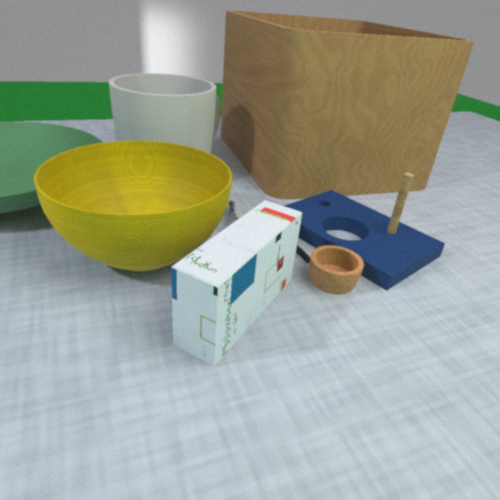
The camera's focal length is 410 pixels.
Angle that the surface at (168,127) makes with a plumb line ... 2°
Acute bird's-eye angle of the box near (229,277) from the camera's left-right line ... 60°
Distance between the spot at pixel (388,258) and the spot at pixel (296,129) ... 5.2 inches
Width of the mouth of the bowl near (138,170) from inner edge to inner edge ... 4.4 inches
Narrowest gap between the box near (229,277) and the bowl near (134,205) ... 0.6 inches
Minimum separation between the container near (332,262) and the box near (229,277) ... 0.4 inches
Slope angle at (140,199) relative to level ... 50°
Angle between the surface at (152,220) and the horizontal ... 88°
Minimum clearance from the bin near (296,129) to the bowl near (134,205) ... 3.1 inches
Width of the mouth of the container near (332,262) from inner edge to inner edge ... 1.1 inches
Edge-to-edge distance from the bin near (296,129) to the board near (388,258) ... 0.4 inches
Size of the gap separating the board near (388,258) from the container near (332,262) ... 0.2 inches
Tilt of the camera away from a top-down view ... 58°
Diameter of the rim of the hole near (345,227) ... 1.4 inches
